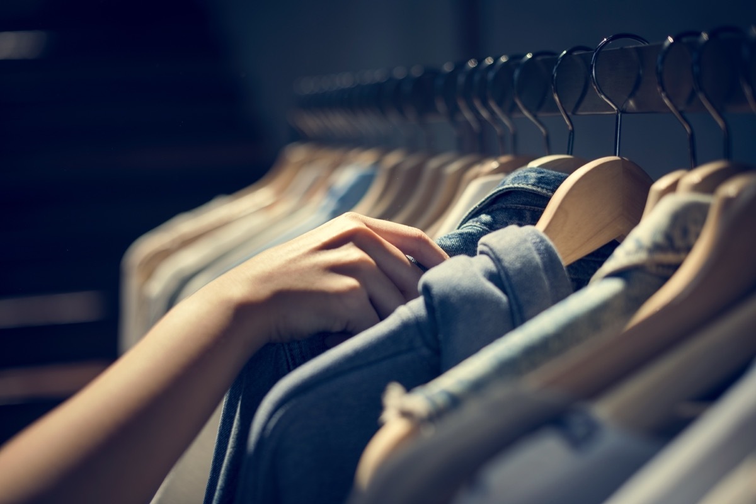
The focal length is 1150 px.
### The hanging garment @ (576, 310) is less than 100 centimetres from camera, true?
yes

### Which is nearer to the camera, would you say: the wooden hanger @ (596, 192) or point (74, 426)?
point (74, 426)

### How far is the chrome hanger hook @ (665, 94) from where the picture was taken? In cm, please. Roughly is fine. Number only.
75

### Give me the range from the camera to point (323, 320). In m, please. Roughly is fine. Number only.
0.71

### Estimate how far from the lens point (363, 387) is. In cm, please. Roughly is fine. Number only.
65

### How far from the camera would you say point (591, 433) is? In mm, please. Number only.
549

